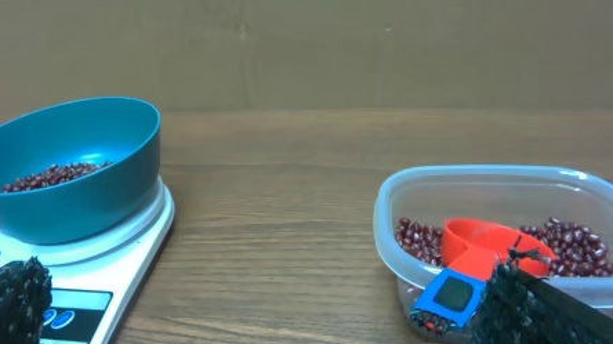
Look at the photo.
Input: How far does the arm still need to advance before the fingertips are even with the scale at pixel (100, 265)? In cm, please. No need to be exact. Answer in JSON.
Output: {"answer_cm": 20}
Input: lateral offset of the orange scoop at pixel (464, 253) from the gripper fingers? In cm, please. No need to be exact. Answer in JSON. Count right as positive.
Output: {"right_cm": 11}
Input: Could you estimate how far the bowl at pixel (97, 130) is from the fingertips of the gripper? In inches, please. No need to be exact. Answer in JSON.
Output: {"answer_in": 16}
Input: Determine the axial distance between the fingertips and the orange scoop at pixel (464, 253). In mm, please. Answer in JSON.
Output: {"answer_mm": 127}
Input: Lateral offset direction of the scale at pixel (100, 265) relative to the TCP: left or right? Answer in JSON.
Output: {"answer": "left"}
